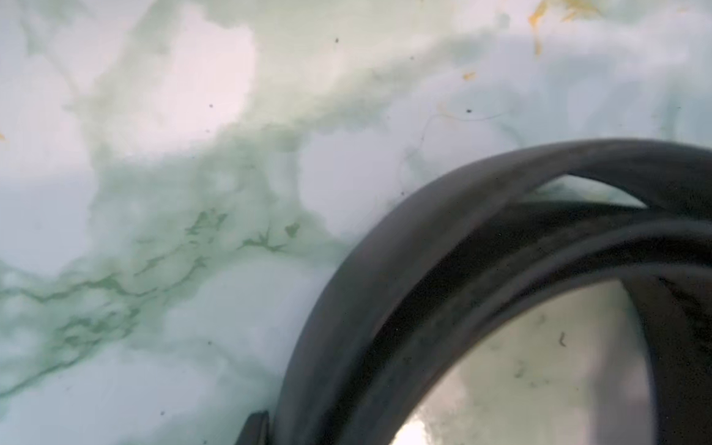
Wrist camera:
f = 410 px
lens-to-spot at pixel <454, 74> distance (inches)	4.3
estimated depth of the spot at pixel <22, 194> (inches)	3.1
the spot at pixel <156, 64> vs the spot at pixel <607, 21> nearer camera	spot at pixel <156, 64>
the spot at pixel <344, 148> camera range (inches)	4.0
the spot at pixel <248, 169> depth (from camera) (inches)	3.7
